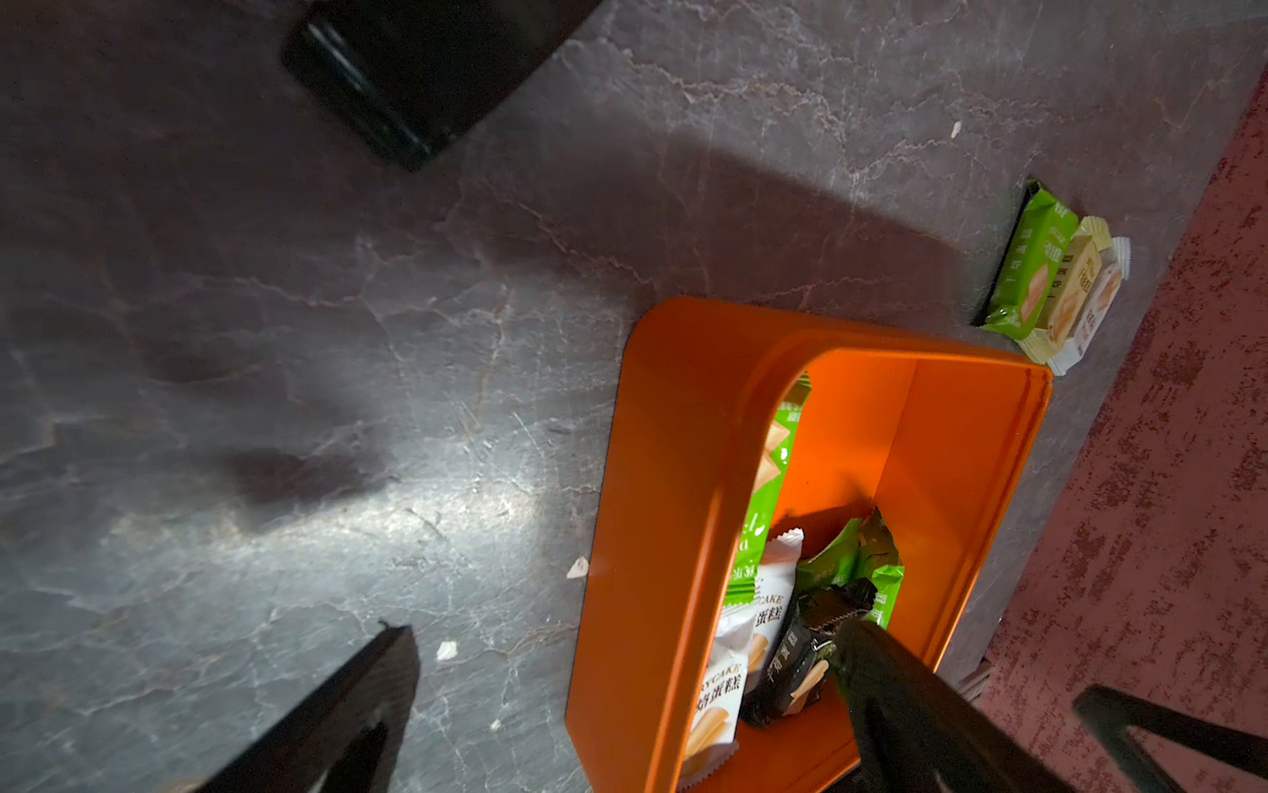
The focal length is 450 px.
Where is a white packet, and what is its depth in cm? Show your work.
Pixel: (776, 571)
Opposite edges: (751, 689), (785, 532)
Size in pixels = √((785 − 751)² + (689 − 532)²) = 161 px
Real size ≈ 7.7 cm
Distance = focal length × real size ÷ size in pixels = 450 × 7.7 ÷ 161 = 21.5 cm
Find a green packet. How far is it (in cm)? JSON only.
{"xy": [1045, 226], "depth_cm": 24.5}
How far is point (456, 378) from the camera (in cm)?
12.1
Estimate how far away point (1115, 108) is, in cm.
27.6
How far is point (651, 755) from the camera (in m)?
0.131
